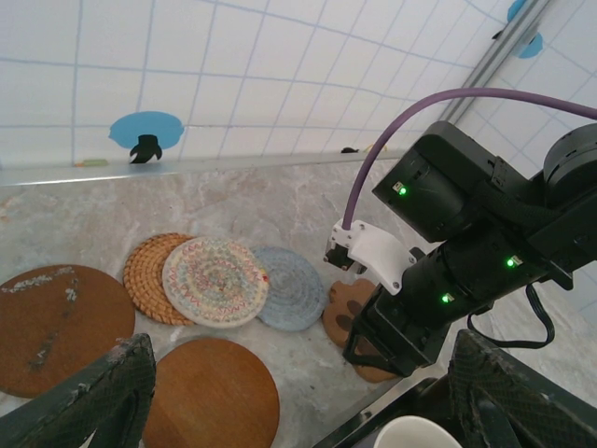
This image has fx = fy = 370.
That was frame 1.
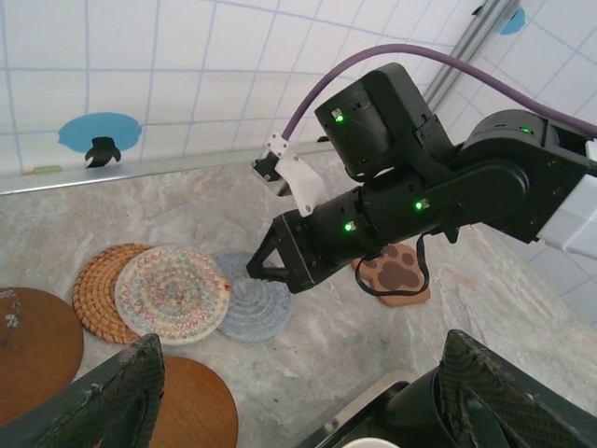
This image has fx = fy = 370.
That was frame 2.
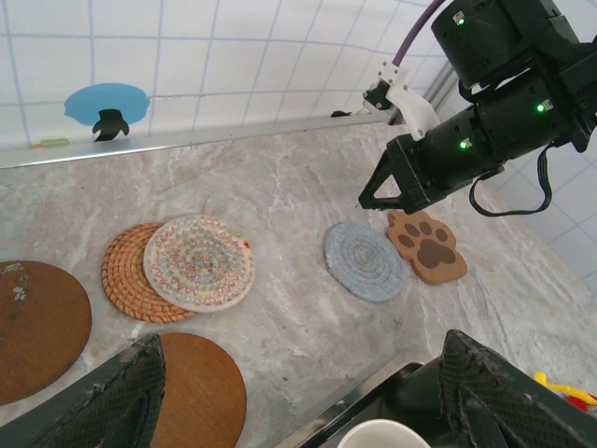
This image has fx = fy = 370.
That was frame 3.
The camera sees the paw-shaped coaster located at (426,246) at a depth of 0.490 m.
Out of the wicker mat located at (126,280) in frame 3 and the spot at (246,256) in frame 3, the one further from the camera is the spot at (246,256) in frame 3.
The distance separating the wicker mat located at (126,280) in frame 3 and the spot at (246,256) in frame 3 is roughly 0.114 m.
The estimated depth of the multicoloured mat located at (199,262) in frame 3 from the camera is 0.351 m.
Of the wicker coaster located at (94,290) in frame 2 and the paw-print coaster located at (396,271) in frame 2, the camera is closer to the wicker coaster.
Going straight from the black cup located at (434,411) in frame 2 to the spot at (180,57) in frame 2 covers 0.430 m.
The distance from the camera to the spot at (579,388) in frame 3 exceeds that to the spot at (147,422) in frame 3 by 0.352 m.
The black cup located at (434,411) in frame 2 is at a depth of 0.268 m.
